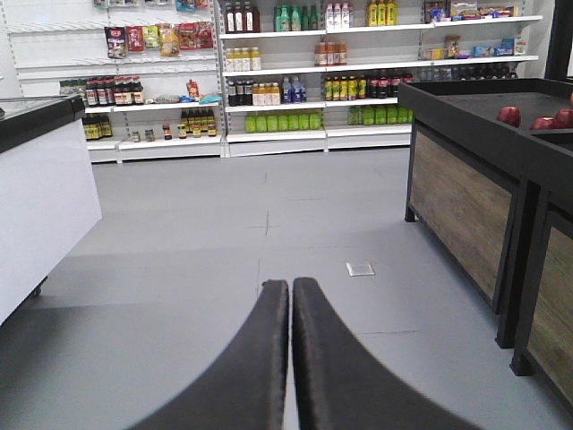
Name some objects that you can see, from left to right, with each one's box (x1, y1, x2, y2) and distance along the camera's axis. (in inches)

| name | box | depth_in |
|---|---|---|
| white checkout counter | [0, 97, 101, 324] | 58.8 |
| red snack bag | [126, 26, 145, 52] | 156.3 |
| white store shelf | [226, 101, 326, 113] | 154.6 |
| white store shelf | [227, 130, 326, 143] | 157.5 |
| green bottle | [363, 106, 374, 125] | 161.8 |
| red apple | [497, 107, 521, 127] | 57.9 |
| red apple | [530, 116, 555, 130] | 53.2 |
| red apple | [554, 108, 573, 129] | 55.2 |

